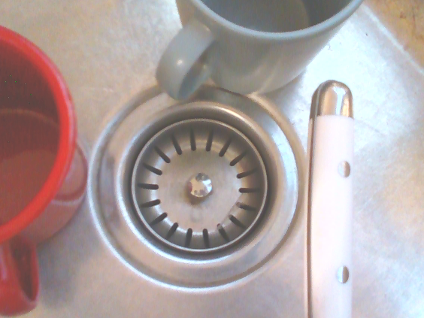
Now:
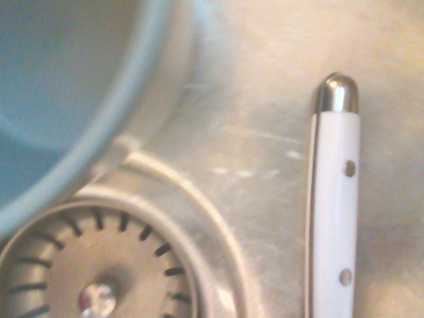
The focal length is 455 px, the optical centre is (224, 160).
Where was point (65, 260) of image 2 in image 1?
[179, 161]
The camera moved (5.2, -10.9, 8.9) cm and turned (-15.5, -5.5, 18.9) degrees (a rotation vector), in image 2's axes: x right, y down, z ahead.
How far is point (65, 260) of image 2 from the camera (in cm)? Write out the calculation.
Same point in image 1: (179, 161)
Lens distortion: small
Corrected for the turn = (179, 161) rotated by (15.5, 5.5, -18.9) degrees = (204, 45)
Disparity in y = 45 - 260 = -215 px
Pixels from centre = 45 - 160 = -115 px
Depth = (focal length * move down - pixels from centre * move ahead) / disparity = (455 * (-10.9) - (-115) * 8.9) / (-215) = (-4959.5 - (-1023.5)) / (-215) = -3936 / (-215) = 18.3 cm
